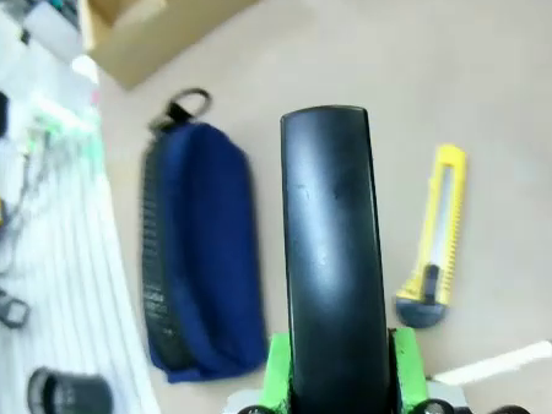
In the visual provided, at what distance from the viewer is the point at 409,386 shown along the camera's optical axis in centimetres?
10.9

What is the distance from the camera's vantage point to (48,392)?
508 mm

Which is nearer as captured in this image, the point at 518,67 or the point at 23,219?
the point at 518,67

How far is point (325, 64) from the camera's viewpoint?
0.432 metres

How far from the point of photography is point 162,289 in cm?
30.4

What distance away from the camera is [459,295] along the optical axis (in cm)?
30.0

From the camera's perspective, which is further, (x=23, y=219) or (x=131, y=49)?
(x=23, y=219)

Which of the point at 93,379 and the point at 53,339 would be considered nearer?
the point at 93,379

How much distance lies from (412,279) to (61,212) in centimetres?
63.7

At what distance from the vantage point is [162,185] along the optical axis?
338 millimetres

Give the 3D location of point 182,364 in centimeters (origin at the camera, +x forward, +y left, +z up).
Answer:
(29.4, 6.7, -10.8)

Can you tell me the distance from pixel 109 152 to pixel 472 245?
1.369 feet

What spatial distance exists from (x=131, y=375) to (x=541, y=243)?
51.7 cm

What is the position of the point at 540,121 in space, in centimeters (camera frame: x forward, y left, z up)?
(32.2, -21.5, 7.5)

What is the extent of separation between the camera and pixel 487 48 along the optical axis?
1.203 feet

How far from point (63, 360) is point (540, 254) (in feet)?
2.147

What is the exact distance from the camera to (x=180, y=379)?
0.973ft

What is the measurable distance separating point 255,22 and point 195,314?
355 mm

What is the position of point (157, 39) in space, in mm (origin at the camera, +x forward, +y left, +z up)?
(513, 147, 206)

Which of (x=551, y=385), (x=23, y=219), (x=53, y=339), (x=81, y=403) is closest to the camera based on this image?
(x=551, y=385)

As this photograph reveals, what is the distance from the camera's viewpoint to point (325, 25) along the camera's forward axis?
0.454m

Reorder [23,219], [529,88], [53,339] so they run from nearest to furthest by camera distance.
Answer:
[529,88], [53,339], [23,219]

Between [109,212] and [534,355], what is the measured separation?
616mm
